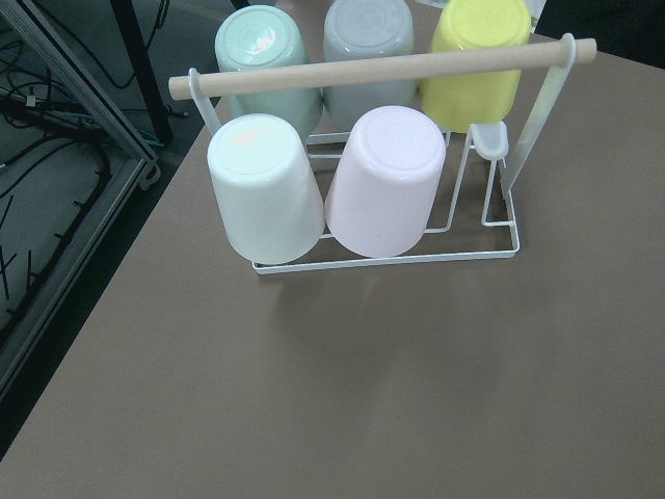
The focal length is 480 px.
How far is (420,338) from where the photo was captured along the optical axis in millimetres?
397

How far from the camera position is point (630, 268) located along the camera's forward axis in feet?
1.316

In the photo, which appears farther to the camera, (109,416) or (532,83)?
(532,83)

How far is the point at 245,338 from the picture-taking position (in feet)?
1.346

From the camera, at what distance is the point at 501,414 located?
372 mm

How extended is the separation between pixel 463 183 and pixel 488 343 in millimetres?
146

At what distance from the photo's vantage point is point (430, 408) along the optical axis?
1.242 feet

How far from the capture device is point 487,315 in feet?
1.309

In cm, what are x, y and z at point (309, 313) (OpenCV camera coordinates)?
(-2.0, 5.2, 41.3)

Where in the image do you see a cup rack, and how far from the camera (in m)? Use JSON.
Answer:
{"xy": [382, 73], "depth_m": 0.282}

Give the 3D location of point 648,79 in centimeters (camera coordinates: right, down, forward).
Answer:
(30.3, -16.6, 46.0)

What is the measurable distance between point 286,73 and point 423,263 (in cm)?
20.6

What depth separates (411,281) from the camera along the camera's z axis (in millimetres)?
415

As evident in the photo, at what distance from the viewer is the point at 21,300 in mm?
1243

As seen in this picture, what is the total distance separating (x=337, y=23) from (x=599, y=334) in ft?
1.011

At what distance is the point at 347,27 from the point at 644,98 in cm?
32.0

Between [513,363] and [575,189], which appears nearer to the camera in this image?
[513,363]

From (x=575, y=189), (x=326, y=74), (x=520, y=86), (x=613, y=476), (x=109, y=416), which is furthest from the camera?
(x=520, y=86)
